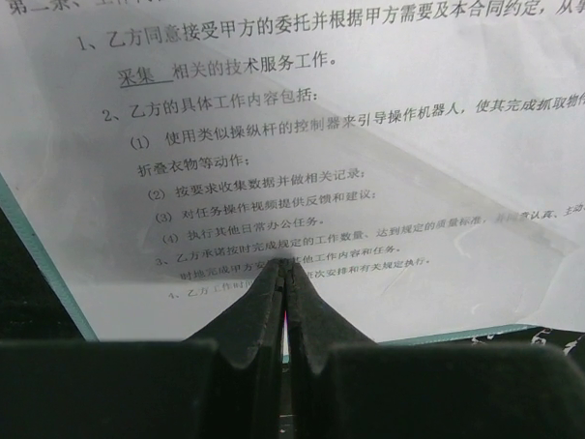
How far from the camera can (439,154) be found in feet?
0.412

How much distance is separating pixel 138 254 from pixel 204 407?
0.110m

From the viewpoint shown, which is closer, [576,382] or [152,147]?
[576,382]

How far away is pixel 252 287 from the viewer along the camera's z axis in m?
0.116

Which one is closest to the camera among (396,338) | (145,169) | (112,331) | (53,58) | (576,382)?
(576,382)

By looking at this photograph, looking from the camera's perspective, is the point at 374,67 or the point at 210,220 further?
the point at 210,220

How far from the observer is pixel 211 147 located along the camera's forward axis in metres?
0.115

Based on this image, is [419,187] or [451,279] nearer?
[419,187]

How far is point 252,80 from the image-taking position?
0.104 metres

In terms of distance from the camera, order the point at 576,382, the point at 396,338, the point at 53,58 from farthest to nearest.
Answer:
the point at 396,338 > the point at 53,58 > the point at 576,382

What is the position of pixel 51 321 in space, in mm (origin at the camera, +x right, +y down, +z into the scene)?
(-88, 37, 152)

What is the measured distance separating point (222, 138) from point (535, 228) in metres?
0.117

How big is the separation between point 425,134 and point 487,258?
0.215 ft

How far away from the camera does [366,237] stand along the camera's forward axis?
0.144 meters

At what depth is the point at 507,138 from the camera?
12.5 centimetres

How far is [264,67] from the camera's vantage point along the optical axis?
4.04 inches

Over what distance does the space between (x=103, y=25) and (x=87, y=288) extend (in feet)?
0.293

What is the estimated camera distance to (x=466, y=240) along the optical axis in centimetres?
15.1

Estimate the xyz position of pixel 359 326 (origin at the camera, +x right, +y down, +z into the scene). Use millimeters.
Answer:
(28, 45, 177)

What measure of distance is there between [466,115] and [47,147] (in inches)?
4.50

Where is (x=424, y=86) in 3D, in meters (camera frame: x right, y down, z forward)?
(0.035, -0.035, 0.111)

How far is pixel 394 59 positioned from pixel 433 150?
32mm

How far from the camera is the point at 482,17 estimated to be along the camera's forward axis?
10.1cm
